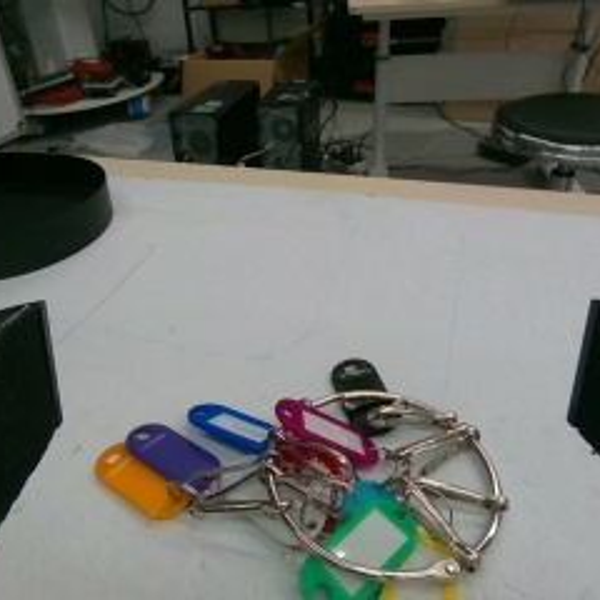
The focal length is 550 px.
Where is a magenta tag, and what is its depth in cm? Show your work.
Location: (308, 423)
Edge pixels: (275, 407), (376, 457)
Size in the image = sqrt((376 - 275)^2 + (457 - 407)^2) = 113 px
Real size ≈ 4.6 cm
Depth = focal length * real size / size in the image = 550 * 4.6 / 113 = 22.4 cm
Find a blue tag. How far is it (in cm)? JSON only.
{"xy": [233, 428], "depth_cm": 23.7}
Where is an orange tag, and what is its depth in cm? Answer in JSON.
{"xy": [128, 476], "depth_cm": 22.2}
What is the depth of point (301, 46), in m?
2.701
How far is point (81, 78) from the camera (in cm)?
293.7
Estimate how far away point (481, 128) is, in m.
2.381
